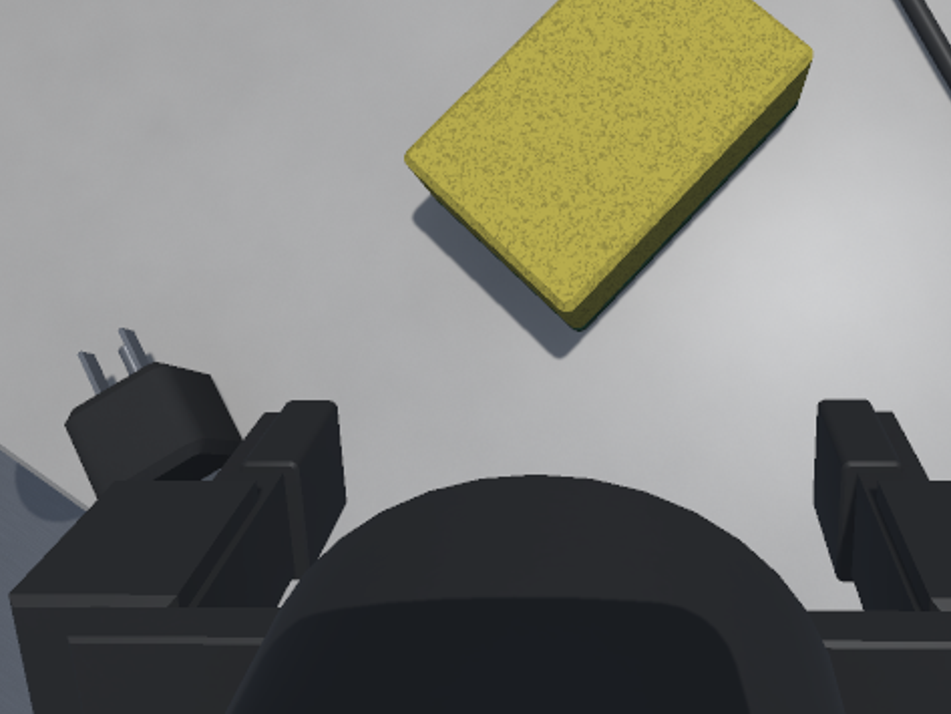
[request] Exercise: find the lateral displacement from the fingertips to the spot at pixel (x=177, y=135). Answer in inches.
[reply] left by 5.3 inches
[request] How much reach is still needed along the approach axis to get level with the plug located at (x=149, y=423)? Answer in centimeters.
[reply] approx. 8.8 centimeters
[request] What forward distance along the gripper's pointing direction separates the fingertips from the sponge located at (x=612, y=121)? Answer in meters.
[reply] approx. 0.120 meters
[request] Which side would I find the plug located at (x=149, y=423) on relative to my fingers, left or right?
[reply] left
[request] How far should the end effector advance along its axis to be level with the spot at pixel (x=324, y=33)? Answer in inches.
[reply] approx. 7.1 inches
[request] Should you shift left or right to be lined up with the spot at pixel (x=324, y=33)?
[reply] left
